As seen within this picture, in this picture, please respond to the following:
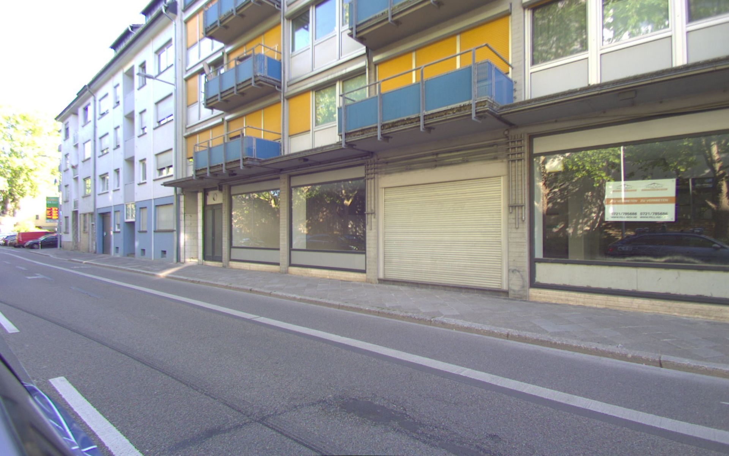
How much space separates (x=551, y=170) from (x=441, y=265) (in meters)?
3.19

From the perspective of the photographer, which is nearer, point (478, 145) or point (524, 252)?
point (524, 252)

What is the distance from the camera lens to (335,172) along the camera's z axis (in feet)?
38.3

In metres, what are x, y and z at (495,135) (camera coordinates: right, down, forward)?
(2.99, -1.95, 8.29)

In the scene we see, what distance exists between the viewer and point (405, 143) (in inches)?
373

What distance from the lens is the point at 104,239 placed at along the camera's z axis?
28342 mm

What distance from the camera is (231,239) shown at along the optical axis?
1571 cm

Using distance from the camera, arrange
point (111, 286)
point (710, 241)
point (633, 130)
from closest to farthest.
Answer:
point (633, 130) → point (111, 286) → point (710, 241)

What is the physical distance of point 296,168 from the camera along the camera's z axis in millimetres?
12702

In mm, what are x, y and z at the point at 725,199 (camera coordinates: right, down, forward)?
(15413, -1104, 15940)

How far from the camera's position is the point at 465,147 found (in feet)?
28.3

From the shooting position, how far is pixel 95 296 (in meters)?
9.65

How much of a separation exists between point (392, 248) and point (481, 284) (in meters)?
2.60

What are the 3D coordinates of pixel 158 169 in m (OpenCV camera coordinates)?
(-11.00, -3.07, 20.84)

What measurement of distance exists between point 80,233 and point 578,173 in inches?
1441

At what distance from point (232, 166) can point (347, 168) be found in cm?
420

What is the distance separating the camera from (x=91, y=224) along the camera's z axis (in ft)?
100.0

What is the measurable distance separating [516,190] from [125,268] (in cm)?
1782

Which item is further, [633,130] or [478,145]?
[478,145]

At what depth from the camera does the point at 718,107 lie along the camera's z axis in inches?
235

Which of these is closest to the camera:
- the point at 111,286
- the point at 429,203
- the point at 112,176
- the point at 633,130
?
the point at 633,130

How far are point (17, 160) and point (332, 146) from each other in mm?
91002
